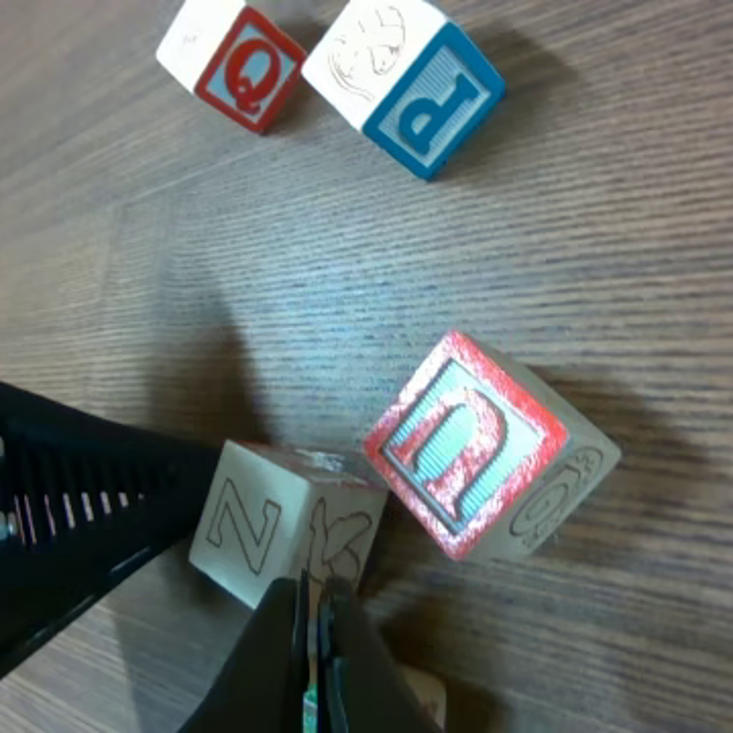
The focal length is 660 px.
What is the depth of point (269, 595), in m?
0.085
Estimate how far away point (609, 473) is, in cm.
12.7
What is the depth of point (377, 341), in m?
0.169
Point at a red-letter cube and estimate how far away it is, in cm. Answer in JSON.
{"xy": [483, 446], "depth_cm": 11.2}
